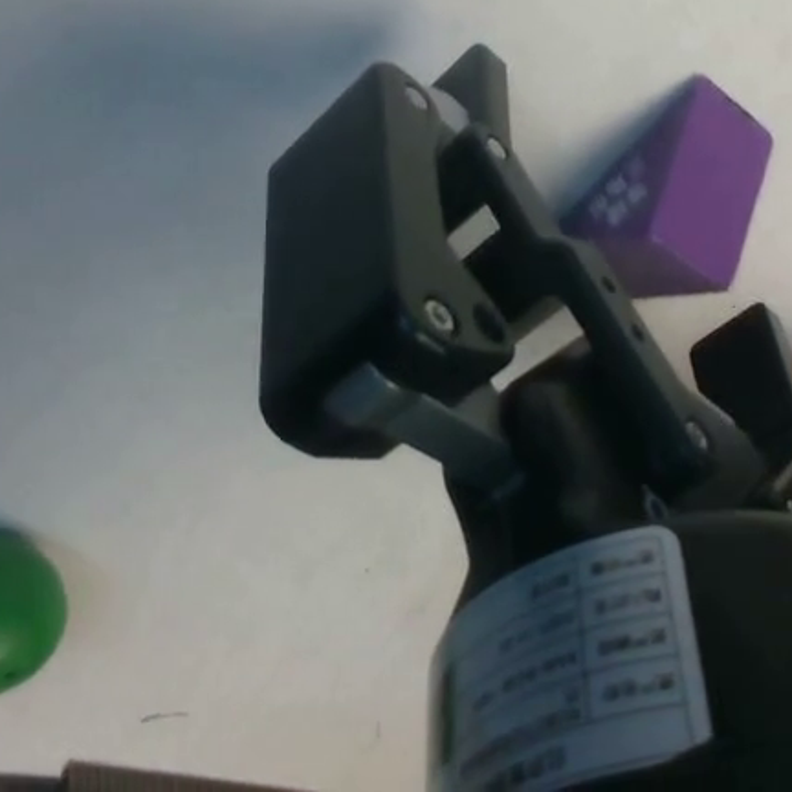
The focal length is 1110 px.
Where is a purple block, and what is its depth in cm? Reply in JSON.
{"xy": [668, 215], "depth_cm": 25.0}
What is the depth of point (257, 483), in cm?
31.8
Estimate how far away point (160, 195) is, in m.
0.26
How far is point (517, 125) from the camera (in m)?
0.26
